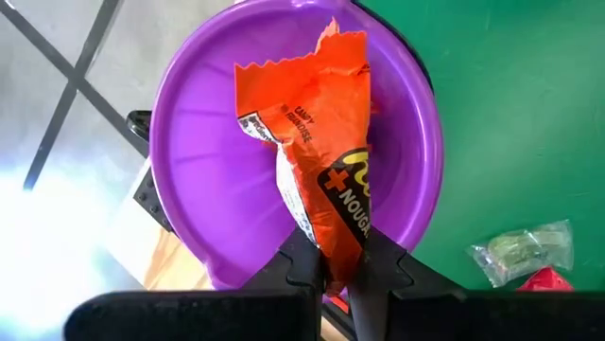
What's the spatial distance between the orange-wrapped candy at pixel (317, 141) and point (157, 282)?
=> Roughly 40.0 cm
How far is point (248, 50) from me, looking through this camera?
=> Roughly 18.6 cm
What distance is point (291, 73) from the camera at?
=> Roughly 7.8 cm
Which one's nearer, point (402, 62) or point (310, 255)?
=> Point (310, 255)
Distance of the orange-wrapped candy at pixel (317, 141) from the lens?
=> Roughly 7.2 cm
